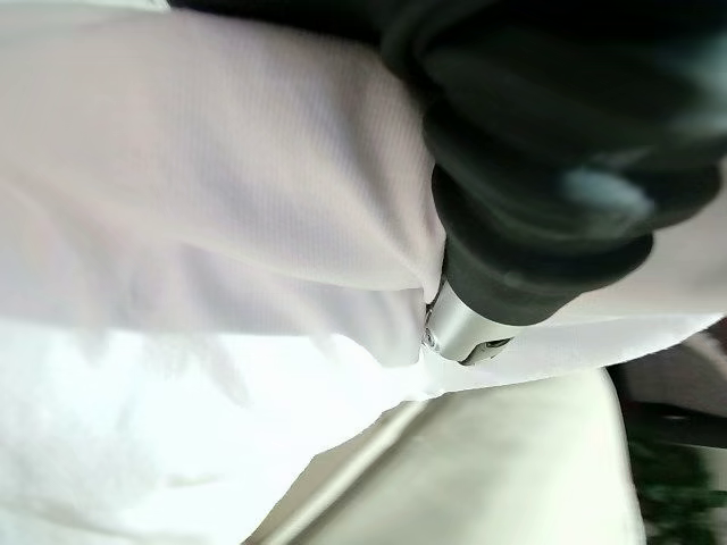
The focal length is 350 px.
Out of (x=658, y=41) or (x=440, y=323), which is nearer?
(x=658, y=41)

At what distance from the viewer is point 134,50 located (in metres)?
0.065

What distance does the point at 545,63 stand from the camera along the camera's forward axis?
0.041 metres

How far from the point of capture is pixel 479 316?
2.68 inches

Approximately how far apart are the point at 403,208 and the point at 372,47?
1.05 inches

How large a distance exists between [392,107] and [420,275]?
30mm

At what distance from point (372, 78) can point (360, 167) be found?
0.015 metres

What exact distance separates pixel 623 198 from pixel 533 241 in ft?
0.041

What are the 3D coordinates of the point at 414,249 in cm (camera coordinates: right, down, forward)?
(0.8, -0.8, 6.5)

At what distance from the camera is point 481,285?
0.064 metres

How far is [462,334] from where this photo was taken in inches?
3.04

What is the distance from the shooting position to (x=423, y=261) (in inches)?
2.63

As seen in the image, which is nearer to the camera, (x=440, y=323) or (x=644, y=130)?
(x=644, y=130)

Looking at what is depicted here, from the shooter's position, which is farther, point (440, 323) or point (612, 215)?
point (440, 323)

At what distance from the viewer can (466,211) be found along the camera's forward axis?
0.060 m

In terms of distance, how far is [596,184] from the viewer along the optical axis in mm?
46

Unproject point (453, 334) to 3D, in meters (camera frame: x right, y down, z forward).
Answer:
(0.019, 0.010, 0.079)

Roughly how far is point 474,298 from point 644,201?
0.093 ft

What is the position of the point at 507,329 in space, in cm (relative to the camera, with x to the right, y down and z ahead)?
(2.8, 0.8, 7.1)

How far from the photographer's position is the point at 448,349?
3.40 inches
